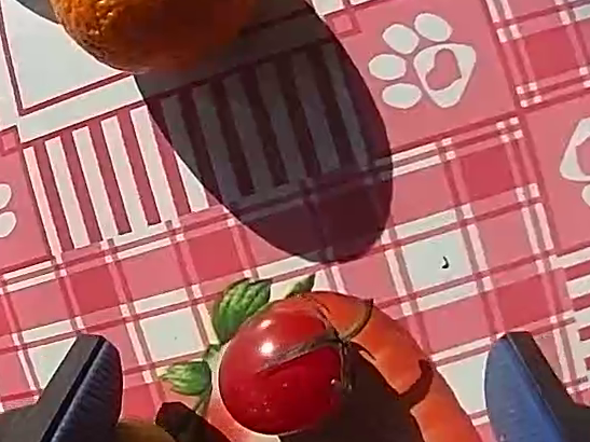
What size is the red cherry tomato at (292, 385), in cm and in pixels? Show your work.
Real size ≈ 2.2 cm
Opposite edges: (249, 321), (319, 424)
Size in pixels = √((319 - 249)² + (424 - 321)²) = 125 px
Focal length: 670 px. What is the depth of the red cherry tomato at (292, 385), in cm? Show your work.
Distance = focal length × real size / size in pixels = 670 × 2.2 / 125 = 11.8 cm
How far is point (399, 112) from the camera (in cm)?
12.2
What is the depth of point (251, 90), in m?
0.125
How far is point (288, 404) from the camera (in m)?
0.109
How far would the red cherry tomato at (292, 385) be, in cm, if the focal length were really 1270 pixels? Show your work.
Distance = focal length × real size / size in pixels = 1270 × 2.2 / 125 = 22.4 cm
